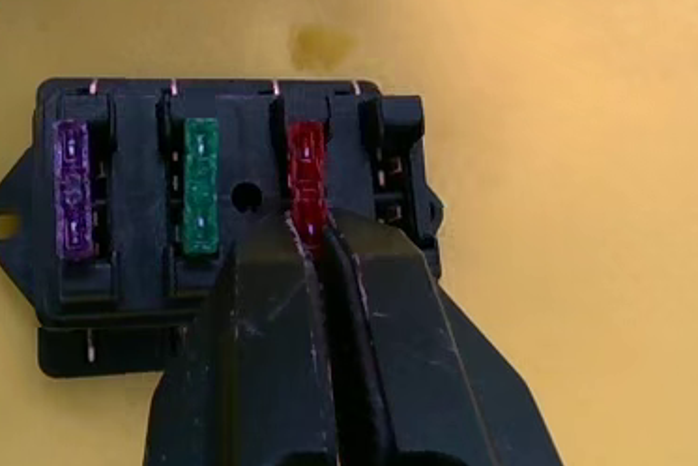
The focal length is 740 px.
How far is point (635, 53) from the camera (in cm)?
16.1
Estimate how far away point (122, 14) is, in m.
0.15
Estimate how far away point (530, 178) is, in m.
0.15
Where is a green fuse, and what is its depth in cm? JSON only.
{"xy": [203, 186], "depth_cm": 11.9}
